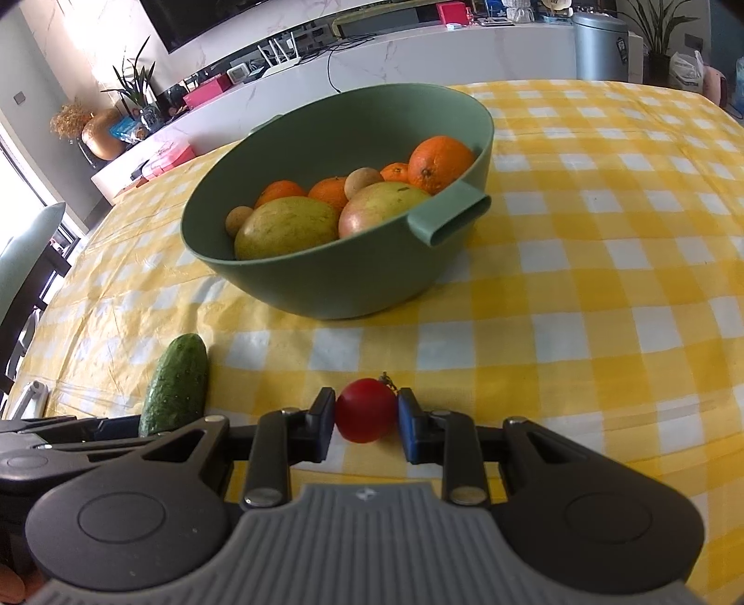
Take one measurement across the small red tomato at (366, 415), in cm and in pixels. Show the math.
True size ~ 2.6 cm
Endpoints: (366, 378), (367, 443)
Size in pixels = sqrt((367 - 366)**2 + (443 - 378)**2) = 65 px
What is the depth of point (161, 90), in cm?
157.3
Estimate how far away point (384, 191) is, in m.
0.17
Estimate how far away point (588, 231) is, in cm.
19.5
